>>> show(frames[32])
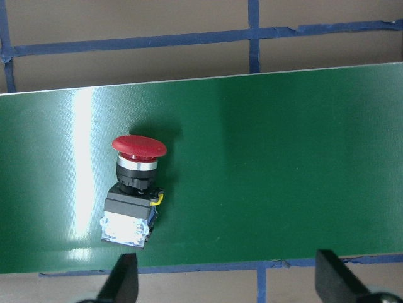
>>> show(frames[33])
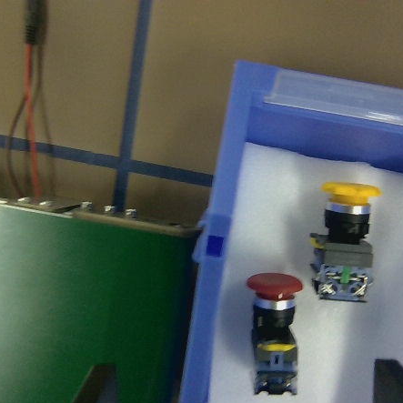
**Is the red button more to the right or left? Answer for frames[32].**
left

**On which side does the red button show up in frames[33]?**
right

